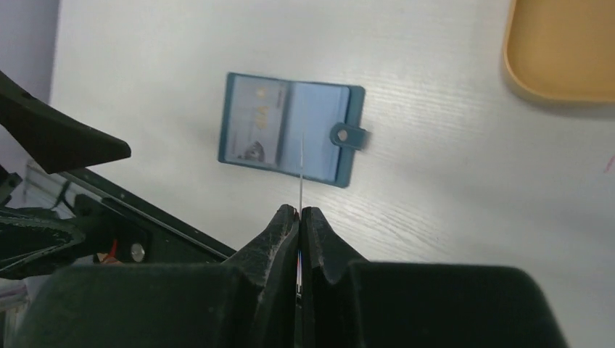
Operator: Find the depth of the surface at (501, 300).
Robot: 31 millimetres.
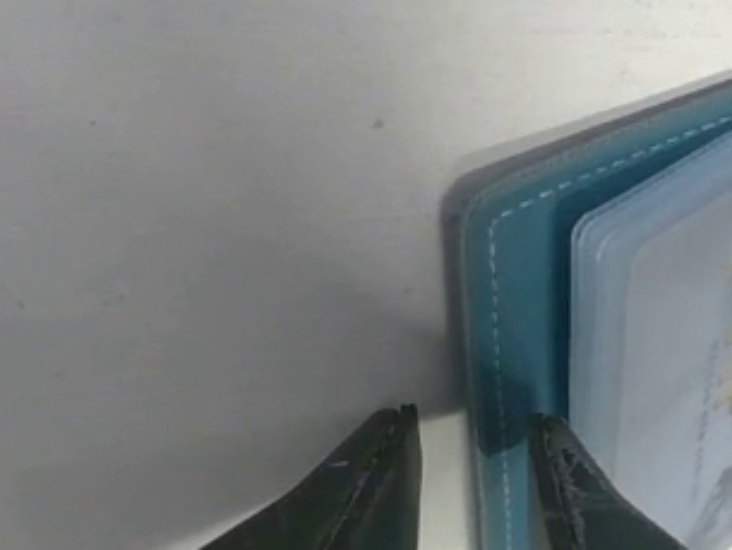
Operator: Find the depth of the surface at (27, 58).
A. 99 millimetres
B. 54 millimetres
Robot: A
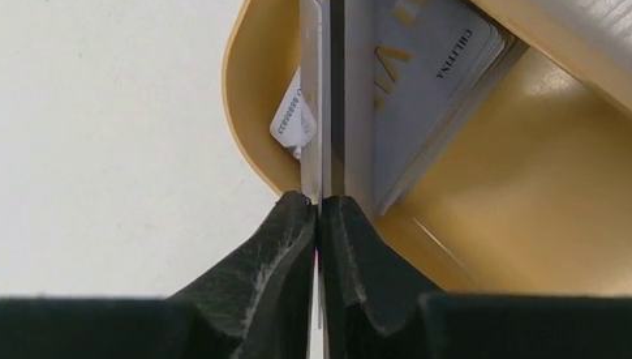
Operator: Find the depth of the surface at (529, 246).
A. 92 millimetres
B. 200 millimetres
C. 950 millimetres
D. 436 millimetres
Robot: B
